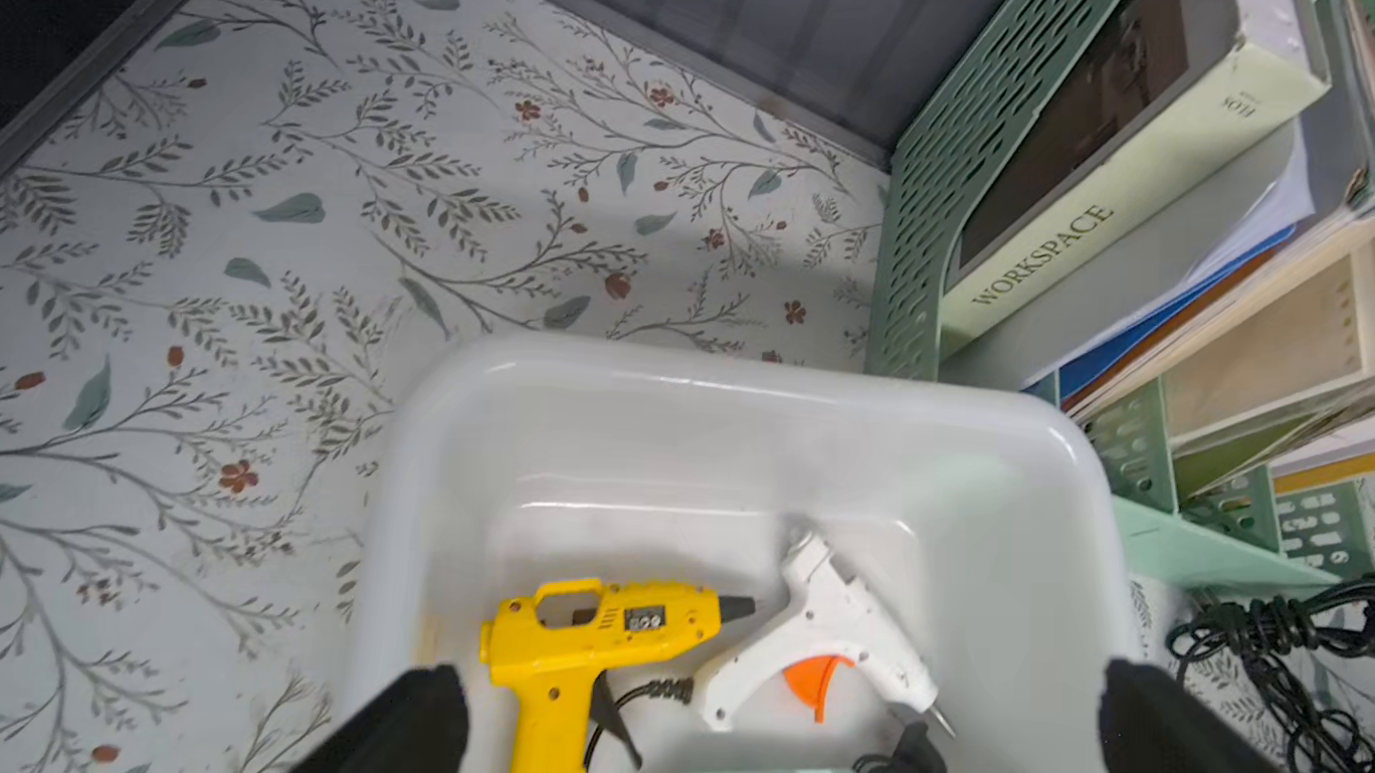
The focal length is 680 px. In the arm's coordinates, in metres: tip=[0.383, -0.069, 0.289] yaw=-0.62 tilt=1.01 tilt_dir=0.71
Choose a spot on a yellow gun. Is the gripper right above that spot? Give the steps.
Yellow gun: at (648, 621)
Going straight down, the gripper lands at: (572, 708)
Error right in the picture ≈ 0.030 m
Error up in the picture ≈ 0.034 m
Picture right, in the arm's axes = (cos(yaw), sin(yaw)) = (cos(-0.62), sin(-0.62)) = (0.814, -0.581)
Picture up, in the arm's axes = (-sin(yaw), cos(yaw)) = (0.581, 0.814)
Move = error right × picture right + error up × picture up = 0.030 × (0.814, -0.581) + 0.034 × (0.581, 0.814) = (0.044, 0.010) m
New position = tip + move = (0.383, -0.069) + (0.044, 0.010) = (0.427, -0.059) m
Length of the move = √(0.044² + 0.010²) = 0.045 m
Lined up (within 0.02 m)? 0.045 ≥ 0.02, so no
